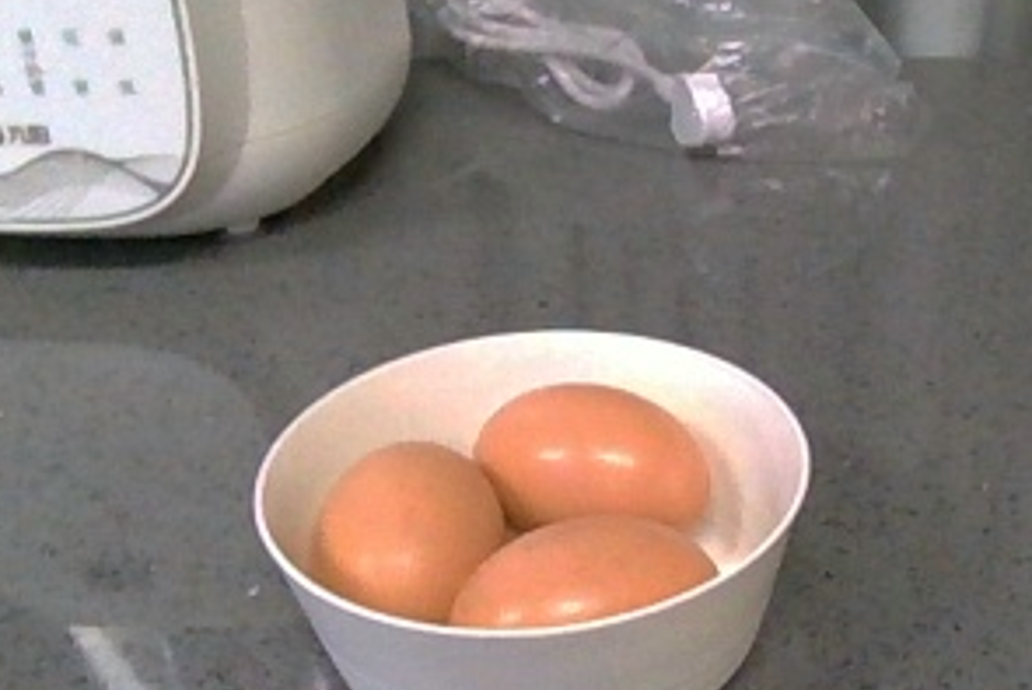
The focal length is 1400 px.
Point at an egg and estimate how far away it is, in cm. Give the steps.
Position in the image: (606, 562)
Opposite edges: (458, 594), (698, 546)
Span in pixels = √((698 − 458)² + (594 − 546)²) = 245 px
Physical span ≈ 4.9 cm
Distance from the camera = focal length × physical span / span in pixels = 1400 × 4.9 / 245 = 28.0 cm
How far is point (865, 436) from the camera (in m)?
0.40
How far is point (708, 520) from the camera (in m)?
0.33
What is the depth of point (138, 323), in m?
0.47
